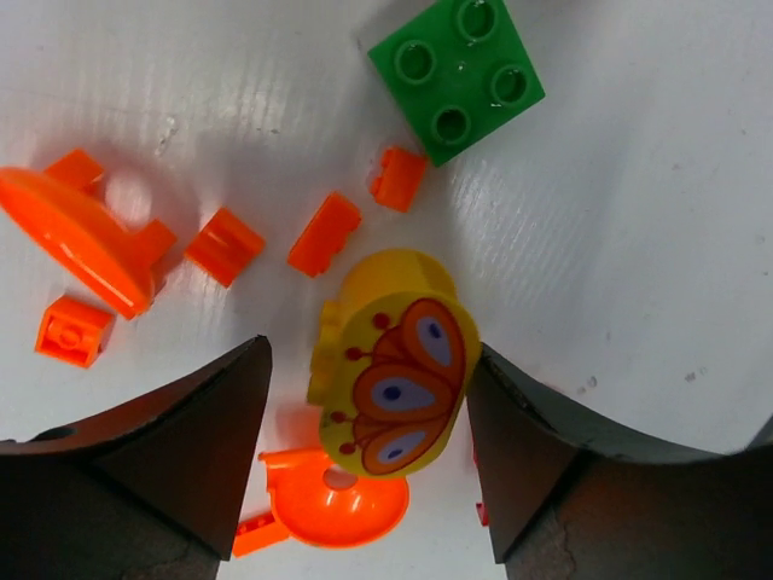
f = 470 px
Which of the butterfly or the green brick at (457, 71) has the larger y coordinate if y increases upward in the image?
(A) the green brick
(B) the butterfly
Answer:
(A)
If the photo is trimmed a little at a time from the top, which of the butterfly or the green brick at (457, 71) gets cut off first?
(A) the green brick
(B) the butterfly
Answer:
(A)
